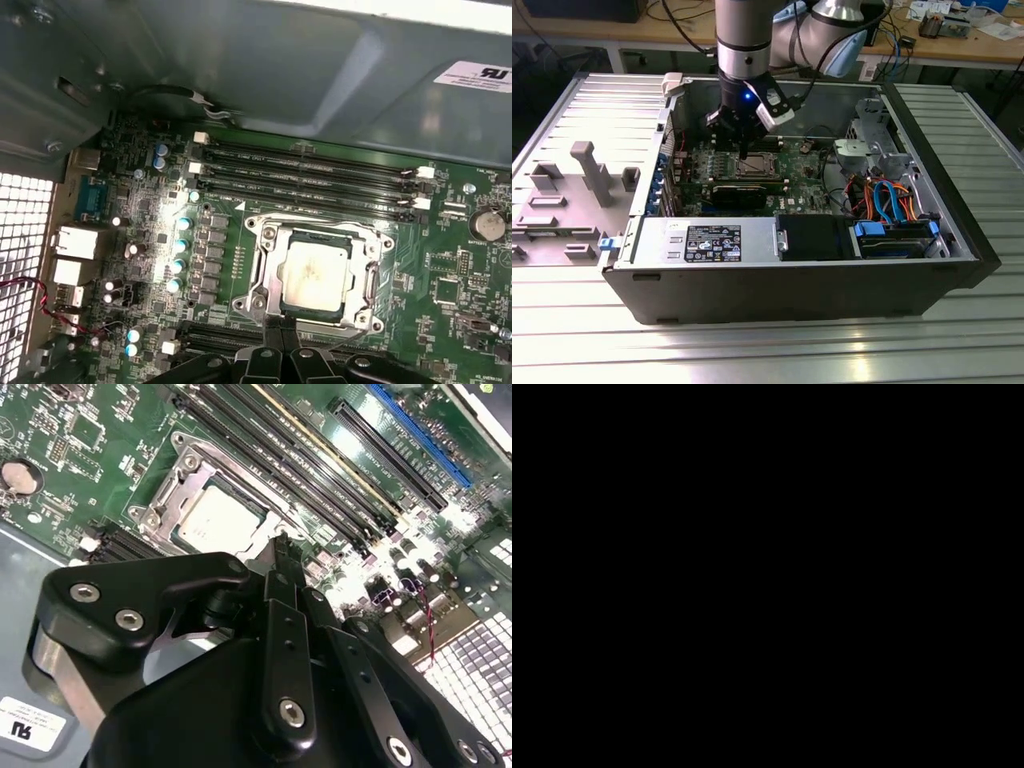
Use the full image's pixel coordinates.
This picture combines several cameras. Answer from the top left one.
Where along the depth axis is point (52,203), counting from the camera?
Roughly 7.2 in
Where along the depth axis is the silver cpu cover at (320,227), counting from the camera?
Roughly 8.5 in
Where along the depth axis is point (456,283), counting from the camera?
Roughly 8.5 in
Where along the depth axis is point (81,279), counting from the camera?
Roughly 7.6 in
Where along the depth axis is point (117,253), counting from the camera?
Roughly 8.5 in
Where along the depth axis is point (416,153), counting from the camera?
Roughly 8.5 in
